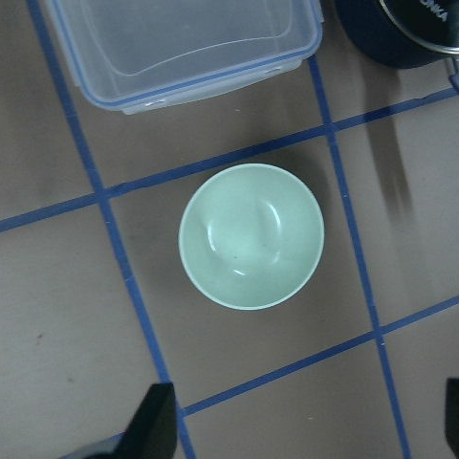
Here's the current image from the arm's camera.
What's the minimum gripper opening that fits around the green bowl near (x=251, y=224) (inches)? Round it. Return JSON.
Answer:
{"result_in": 5}
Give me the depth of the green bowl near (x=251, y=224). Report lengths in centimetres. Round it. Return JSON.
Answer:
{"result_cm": 45}
